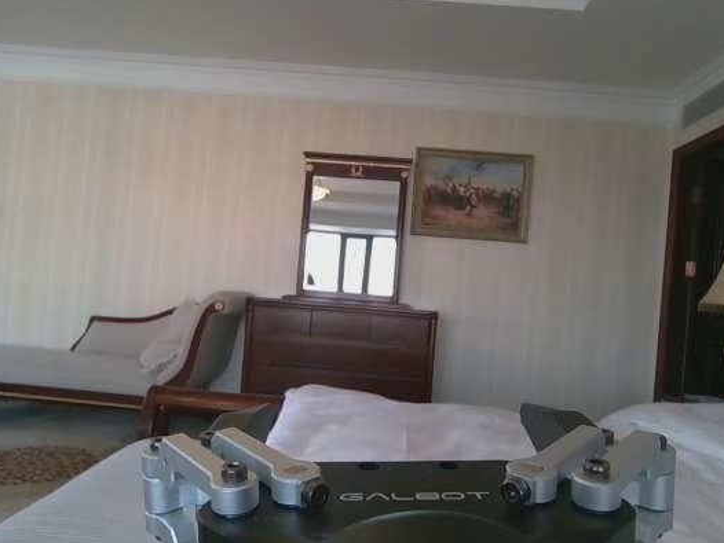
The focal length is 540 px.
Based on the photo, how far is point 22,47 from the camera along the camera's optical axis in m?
3.665

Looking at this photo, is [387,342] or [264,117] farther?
[264,117]

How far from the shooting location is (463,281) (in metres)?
3.595

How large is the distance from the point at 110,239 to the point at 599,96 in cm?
341.0

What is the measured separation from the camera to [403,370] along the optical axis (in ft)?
10.263

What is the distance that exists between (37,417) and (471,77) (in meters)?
3.471

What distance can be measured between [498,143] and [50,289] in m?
3.167

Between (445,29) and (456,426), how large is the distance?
7.912ft

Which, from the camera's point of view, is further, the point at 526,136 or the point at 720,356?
the point at 526,136

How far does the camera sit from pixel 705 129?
3.231 m

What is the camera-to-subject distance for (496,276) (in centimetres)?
358.9

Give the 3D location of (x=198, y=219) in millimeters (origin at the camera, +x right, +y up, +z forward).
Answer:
(-1091, 350, 3656)

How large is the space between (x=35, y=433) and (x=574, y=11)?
11.825ft

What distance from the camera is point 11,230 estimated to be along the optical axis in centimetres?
368.0

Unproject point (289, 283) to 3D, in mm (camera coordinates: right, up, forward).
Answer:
(-479, -83, 3621)

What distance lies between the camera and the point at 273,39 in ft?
10.772

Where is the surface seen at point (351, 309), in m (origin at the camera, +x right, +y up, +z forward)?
(-0.059, -0.224, 3.154)

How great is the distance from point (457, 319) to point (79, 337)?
2.532 m

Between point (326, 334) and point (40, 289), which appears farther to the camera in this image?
point (40, 289)

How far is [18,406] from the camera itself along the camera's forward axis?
3467mm

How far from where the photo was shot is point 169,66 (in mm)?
3693
